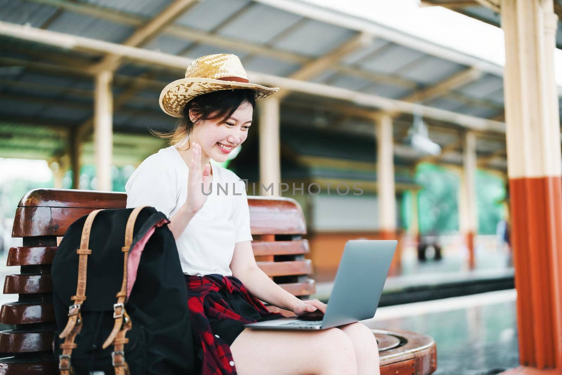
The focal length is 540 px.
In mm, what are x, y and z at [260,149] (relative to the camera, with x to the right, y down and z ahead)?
(-358, -679, 9570)

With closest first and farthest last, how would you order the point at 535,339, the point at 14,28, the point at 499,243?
the point at 535,339 < the point at 14,28 < the point at 499,243

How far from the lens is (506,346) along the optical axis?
13.4ft

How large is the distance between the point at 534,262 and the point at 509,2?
5.13ft

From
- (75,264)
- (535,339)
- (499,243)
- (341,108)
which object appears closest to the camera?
(75,264)

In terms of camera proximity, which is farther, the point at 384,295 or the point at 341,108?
the point at 341,108

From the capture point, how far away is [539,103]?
315 centimetres

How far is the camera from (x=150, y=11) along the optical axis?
23.0 feet

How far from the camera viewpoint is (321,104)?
38.2 feet

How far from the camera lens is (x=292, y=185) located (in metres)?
13.8

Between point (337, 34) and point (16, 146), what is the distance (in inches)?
336

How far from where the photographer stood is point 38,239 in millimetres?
1545

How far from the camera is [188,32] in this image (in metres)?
7.45

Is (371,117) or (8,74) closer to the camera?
(8,74)

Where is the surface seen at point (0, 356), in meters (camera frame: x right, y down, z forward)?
(-1.40, 0.84, 2.69)

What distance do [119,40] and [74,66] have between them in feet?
3.13

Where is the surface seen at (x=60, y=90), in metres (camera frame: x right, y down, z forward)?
(-3.92, -1.72, 9.61)

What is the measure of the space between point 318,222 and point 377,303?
1196 centimetres

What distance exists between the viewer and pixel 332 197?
550 inches

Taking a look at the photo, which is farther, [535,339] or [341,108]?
[341,108]

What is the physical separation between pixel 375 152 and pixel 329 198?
230 cm

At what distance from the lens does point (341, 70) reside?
9.39m

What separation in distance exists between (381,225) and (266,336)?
10.3m
